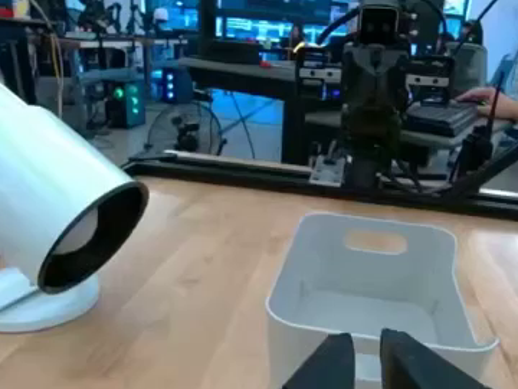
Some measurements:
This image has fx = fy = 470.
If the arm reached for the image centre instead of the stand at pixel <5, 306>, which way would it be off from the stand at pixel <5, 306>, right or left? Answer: right
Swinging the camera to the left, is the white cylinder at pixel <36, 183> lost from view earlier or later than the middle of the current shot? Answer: later
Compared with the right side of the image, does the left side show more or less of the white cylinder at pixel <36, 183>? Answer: more
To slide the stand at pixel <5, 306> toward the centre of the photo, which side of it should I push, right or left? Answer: left
